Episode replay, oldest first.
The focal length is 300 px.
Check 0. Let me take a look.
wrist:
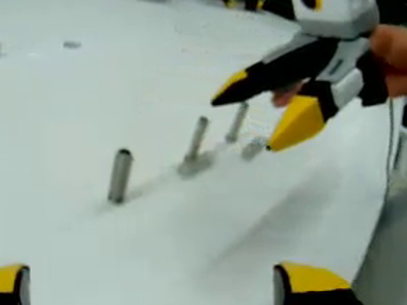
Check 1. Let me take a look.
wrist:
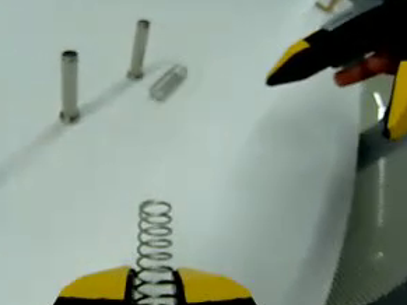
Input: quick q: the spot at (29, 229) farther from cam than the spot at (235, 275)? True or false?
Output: false
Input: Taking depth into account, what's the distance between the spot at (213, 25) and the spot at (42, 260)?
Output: 38.9 cm
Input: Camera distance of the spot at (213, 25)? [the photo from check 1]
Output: 41.7 cm
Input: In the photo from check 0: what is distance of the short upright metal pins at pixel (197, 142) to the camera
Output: 32.3 cm
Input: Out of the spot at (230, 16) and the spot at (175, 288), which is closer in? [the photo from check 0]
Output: the spot at (175, 288)
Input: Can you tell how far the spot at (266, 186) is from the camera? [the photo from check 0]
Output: 34.9 cm
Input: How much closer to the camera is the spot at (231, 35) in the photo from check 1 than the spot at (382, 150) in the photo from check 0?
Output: 14.6 cm
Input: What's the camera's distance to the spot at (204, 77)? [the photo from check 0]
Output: 55.4 cm
